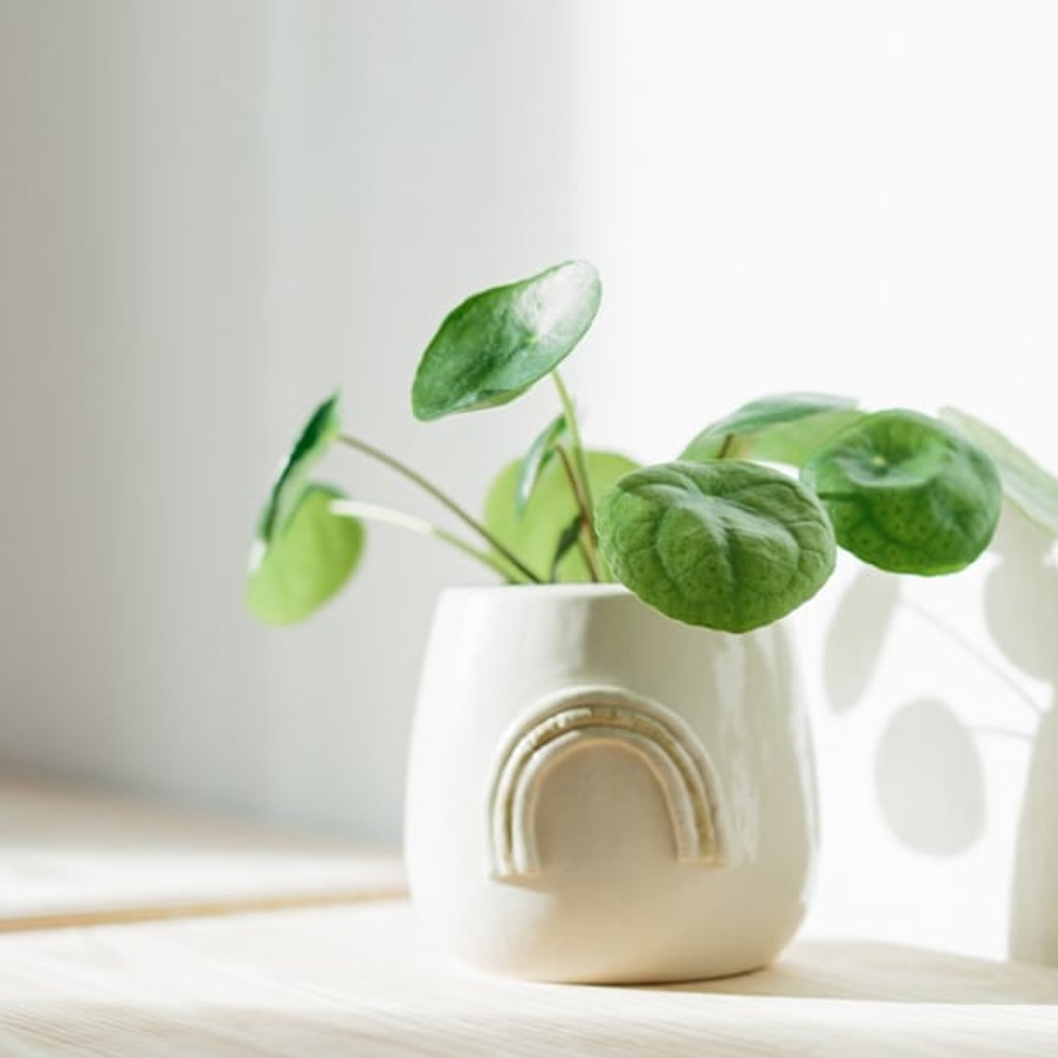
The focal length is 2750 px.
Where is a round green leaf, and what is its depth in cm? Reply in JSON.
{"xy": [716, 542], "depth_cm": 63.9}
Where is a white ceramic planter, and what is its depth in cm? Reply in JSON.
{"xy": [606, 788], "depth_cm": 71.8}
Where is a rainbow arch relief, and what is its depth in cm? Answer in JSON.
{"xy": [592, 730], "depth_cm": 71.7}
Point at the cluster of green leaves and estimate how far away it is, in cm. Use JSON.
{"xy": [668, 510], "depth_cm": 64.6}
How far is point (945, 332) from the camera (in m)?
0.804
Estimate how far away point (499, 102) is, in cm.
98.4
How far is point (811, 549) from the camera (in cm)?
65.1
